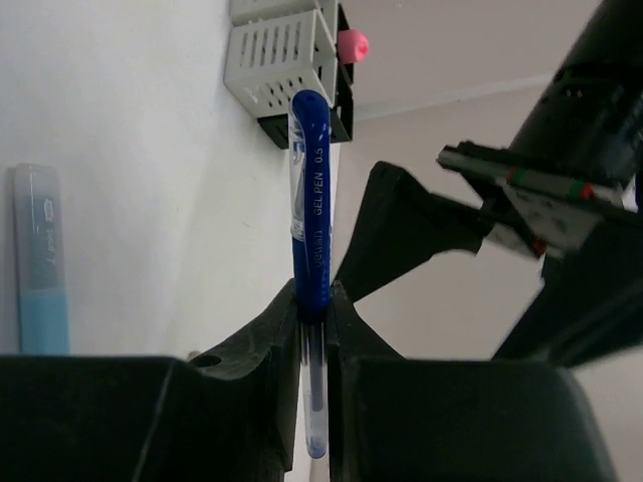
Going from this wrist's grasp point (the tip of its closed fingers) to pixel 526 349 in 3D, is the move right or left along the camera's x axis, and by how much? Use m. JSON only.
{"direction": "right", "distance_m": 0.068}

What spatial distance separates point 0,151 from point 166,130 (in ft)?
0.469

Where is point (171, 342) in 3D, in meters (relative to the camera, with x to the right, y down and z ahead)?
(-0.138, 0.091, 0.340)

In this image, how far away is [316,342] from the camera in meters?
0.087

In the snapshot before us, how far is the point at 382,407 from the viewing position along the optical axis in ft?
0.103

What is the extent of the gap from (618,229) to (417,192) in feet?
0.325

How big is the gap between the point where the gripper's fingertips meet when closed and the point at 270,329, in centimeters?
5.5

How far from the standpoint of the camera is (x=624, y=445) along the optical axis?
529 mm

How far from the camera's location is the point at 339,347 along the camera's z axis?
83 mm

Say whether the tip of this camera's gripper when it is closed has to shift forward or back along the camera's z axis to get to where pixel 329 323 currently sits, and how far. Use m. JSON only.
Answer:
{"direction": "back", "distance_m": 0.047}

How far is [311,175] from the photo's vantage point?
0.303ft

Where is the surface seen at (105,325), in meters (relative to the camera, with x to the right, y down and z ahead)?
(-0.160, 0.062, 0.278)

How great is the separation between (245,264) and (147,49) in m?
0.243

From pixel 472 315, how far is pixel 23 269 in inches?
23.94

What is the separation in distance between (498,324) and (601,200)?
21.90 inches

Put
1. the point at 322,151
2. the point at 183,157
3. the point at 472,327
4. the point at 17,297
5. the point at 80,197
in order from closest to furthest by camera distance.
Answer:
the point at 322,151, the point at 17,297, the point at 80,197, the point at 183,157, the point at 472,327

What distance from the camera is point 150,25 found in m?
0.333

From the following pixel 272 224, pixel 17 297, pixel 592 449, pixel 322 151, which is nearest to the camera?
pixel 592 449

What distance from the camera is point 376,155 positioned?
0.846 m

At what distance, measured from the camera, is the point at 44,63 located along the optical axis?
0.244m

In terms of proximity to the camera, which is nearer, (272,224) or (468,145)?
(468,145)

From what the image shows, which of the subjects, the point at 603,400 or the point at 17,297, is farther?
the point at 603,400

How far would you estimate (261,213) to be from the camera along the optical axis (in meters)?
0.513

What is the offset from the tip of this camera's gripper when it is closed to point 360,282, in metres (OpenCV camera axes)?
(0.021, 0.004, 0.052)

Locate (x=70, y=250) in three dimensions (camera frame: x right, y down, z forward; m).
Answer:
(-0.170, 0.008, 0.255)

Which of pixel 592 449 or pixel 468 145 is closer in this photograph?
pixel 592 449

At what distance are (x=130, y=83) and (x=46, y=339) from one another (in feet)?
0.657
